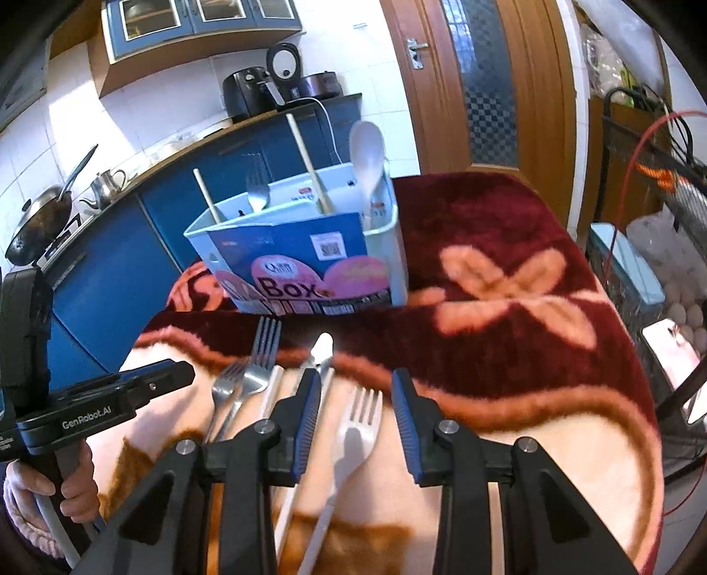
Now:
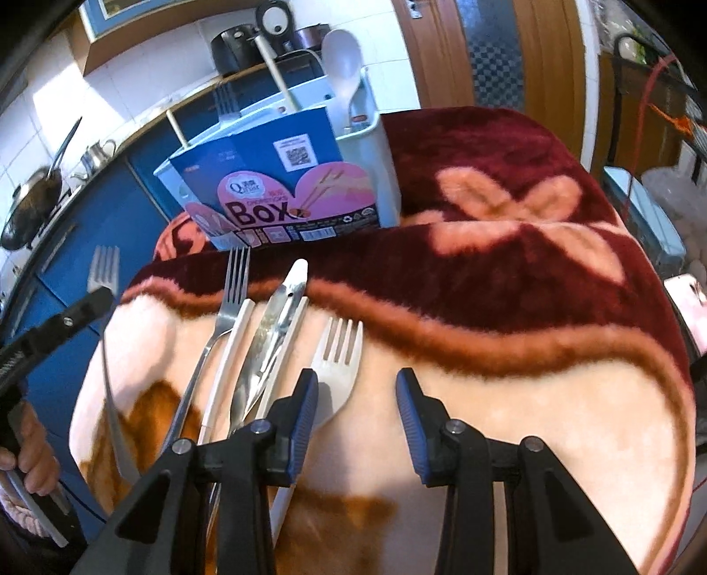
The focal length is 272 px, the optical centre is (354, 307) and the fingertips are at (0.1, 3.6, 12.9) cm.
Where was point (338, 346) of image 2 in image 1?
[362, 410]
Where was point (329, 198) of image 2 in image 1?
[353, 284]
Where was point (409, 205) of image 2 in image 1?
[415, 281]
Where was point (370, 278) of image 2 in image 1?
[386, 353]
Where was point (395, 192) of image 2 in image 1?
[405, 272]
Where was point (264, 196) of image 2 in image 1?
[296, 277]
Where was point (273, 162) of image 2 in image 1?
[308, 252]
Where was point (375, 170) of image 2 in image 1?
[391, 259]
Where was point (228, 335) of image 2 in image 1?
[258, 395]
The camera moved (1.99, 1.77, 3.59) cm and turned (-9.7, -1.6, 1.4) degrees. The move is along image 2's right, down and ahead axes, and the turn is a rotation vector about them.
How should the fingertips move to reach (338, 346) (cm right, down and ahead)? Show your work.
Match in image 1: (362, 410)
Lens distortion: small
Corrected for the turn = (362, 410) rotated by (9.7, 1.6, -1.4) degrees = (371, 360)
Parallax in x = 371 - 338 = 33 px
Pixels from centre = 371 - 354 = 17 px
Depth = (focal length * move right - pixels from centre * move ahead) / parallax = (272 * 1.99 - 17 * 3.59) / 33 = (541.28 - 61.03) / 33 = 480.25 / 33 = 14.6 cm
Right of the camera = (x - centre x) * depth / focal length = (338 - 354) * 14.6 / 272 = -0.9 cm
Down from the camera = (y - centre y) * depth / focal length = (346 - 307) * 14.6 / 272 = 2.1 cm
From the fingertips = (right, down, depth) - fingertips = (-0.9, 2.1, 14.6) - (0.1, 3.6, 12.9) = (-1.0, -1.5, 1.7) cm
Between the fingers? no
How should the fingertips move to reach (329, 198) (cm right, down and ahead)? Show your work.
Match in image 1: (353, 284)
Lens distortion: too large to triangulate
Depth by eye: about 16.7 cm
Right of the camera: about -1.6 cm
Down from the camera: about -7.1 cm
From the fingertips = (right, down, depth) - fingertips = (-1.6, -7.1, 16.7) - (0.1, 3.6, 12.9) = (-1.7, -10.7, 3.8) cm
Between the fingers? no
